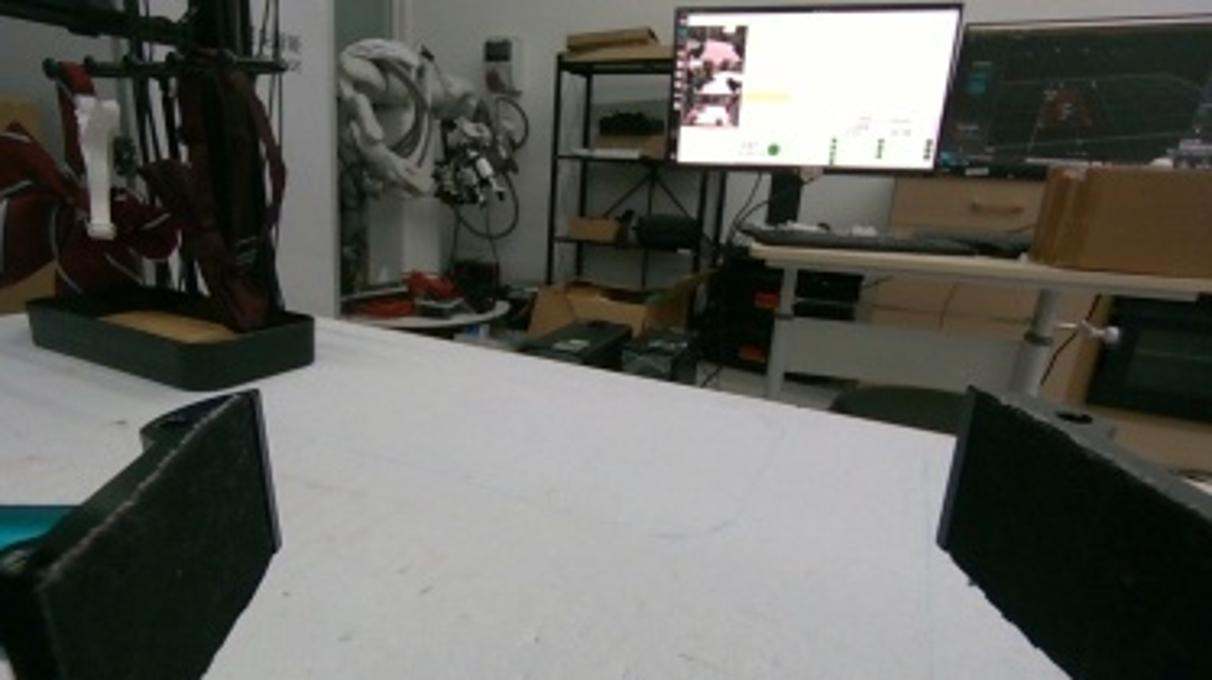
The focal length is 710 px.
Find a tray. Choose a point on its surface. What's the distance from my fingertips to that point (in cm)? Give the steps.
Where the fingertips would meet: pixel (586, 428), depth ≈ 11.2 cm
Tray: pixel (170, 348), depth ≈ 40.5 cm
Ahead = object depth − fingertip depth = 40.5 − 11.2 = 29.3 cm
Right of the fingertips ≈ -21.7 cm
Down from the fingertips ≈ -2.9 cm
Straight-line distance = √(ahead² + right² + down²) = √(29.3² + (-21.7)² + (-2.9)²) = 36.6 cm
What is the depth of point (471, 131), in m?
3.021
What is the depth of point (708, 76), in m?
1.630
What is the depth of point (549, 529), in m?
0.275
